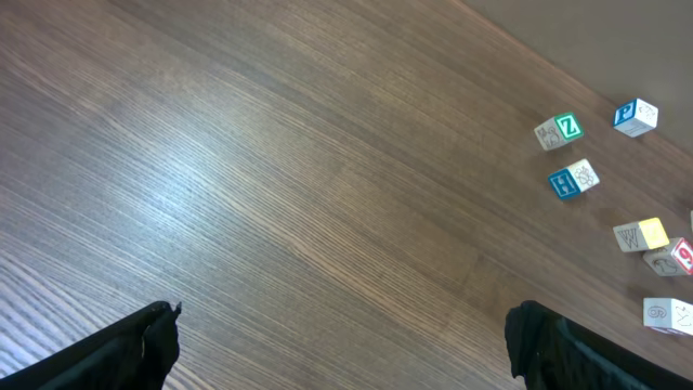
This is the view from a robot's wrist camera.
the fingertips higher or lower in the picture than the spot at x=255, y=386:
higher
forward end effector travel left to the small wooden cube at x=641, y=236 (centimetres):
24.3
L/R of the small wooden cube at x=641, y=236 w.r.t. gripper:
right
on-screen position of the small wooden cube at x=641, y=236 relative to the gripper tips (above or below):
above
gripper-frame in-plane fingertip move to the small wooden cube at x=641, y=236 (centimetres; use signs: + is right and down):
31.3, 13.0
